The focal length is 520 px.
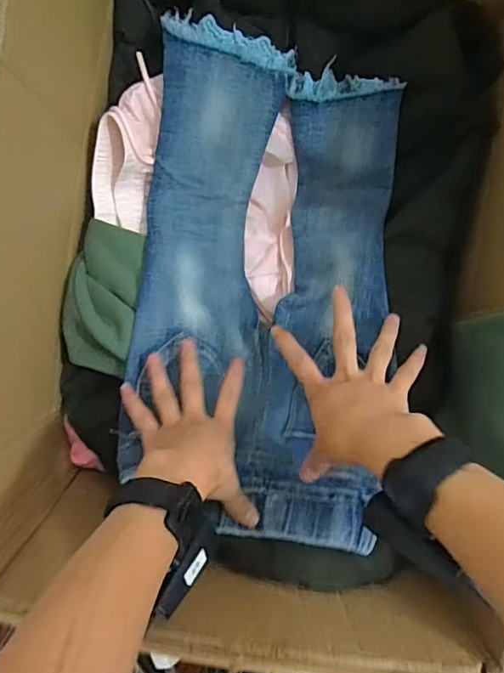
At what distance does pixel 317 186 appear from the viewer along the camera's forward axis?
2.049ft

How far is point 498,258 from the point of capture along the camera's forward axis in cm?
52.0

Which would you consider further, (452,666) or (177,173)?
(177,173)

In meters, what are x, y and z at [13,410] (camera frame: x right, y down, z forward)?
(-0.202, 0.062, 0.441)

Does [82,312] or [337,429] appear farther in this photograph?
[82,312]

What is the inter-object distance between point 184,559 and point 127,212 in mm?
368

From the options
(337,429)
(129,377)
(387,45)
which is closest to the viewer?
(337,429)

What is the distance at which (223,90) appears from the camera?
551mm

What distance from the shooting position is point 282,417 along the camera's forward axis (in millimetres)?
524

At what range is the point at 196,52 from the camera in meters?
0.53

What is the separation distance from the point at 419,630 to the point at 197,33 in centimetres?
58.4

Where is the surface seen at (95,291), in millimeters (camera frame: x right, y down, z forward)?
(-155, -45, 517)

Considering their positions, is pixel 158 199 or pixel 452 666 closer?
pixel 452 666

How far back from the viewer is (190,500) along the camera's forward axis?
0.33 m

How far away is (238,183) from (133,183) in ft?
0.39

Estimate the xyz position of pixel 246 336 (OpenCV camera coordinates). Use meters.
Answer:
(-0.006, 0.000, 0.549)

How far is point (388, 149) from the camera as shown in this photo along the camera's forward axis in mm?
585

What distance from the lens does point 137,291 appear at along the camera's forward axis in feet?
1.71

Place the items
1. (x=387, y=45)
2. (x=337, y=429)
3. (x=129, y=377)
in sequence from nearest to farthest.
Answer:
1. (x=337, y=429)
2. (x=129, y=377)
3. (x=387, y=45)

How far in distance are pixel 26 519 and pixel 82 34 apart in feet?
1.43

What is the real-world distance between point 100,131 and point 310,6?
0.26 m

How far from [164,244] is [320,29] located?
0.944ft

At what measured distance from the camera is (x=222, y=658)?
0.37 metres
